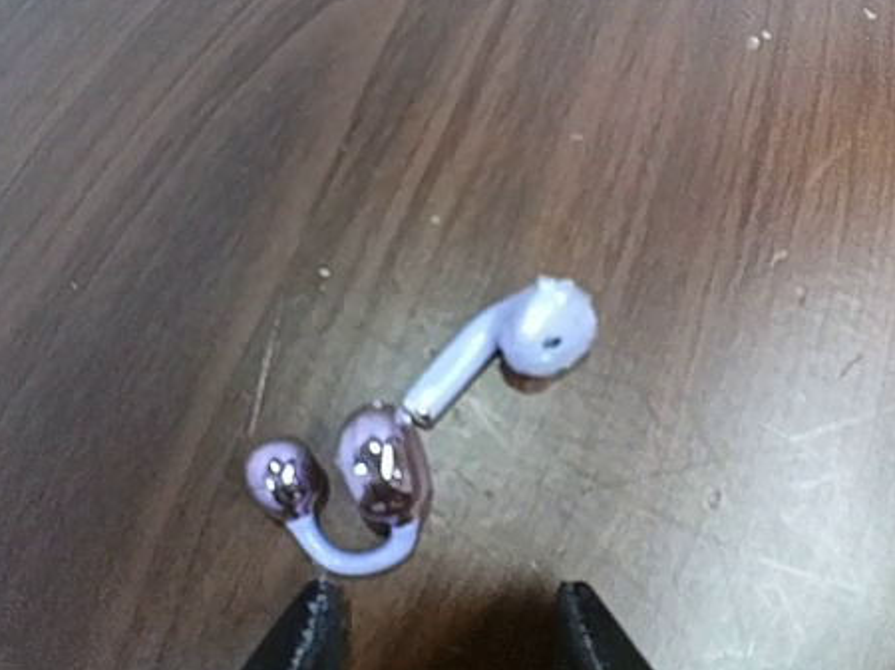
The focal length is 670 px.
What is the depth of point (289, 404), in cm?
11.1
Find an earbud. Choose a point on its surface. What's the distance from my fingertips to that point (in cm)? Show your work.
Where the fingertips would meet: pixel (448, 612), depth ≈ 9.3 cm
Earbud: pixel (539, 327), depth ≈ 10.1 cm
Ahead = object depth - fingertip depth = 10.1 - 9.3 = 0.8 cm
Right of the fingertips ≈ 1.4 cm
Down from the fingertips ≈ -4.4 cm
Distance = √(ahead² + right² + down²) = √(0.8² + 1.4² + (-4.4)²) = 4.7 cm
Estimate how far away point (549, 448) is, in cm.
10.6
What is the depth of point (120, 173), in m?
0.132
